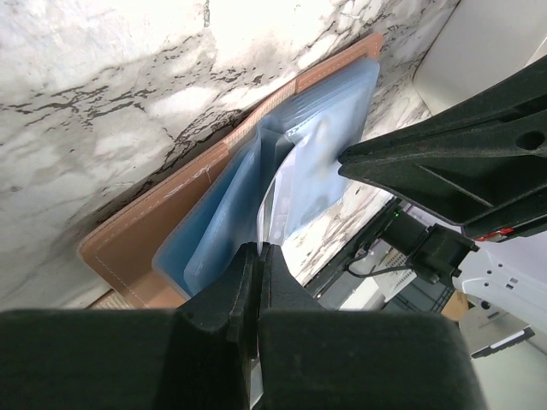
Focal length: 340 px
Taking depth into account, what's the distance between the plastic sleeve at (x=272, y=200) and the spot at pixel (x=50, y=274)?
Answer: 7.8 centimeters.
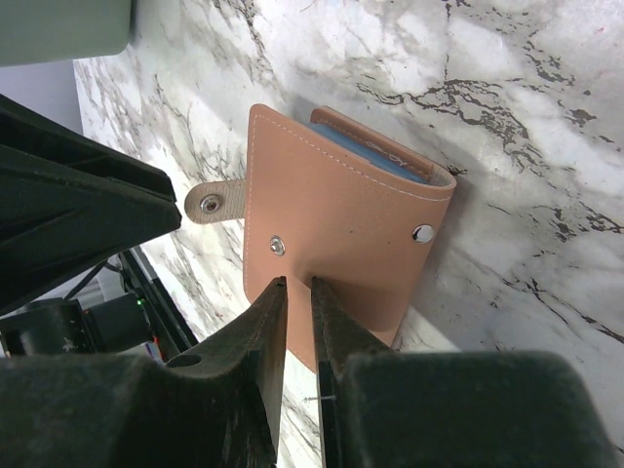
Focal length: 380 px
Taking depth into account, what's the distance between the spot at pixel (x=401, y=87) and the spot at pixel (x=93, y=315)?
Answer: 42.4 centimeters.
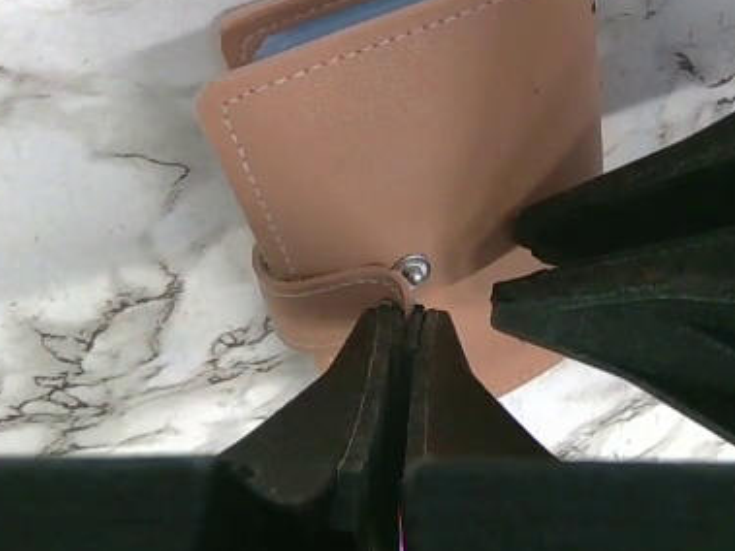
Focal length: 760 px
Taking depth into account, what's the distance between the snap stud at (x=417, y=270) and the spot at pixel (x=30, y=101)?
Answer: 7.7 centimeters.
